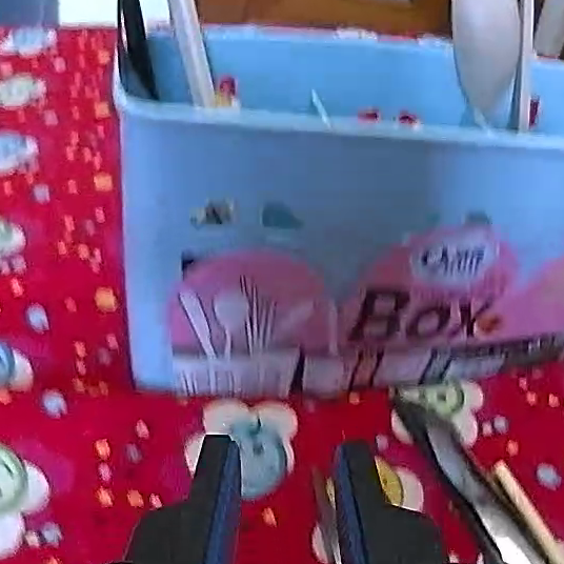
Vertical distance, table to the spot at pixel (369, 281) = 5 cm
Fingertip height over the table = 7 cm
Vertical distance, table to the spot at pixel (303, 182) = 9 cm
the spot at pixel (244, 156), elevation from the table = 9 cm
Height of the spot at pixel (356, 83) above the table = 9 cm
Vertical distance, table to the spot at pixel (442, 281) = 5 cm
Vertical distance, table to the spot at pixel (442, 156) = 10 cm
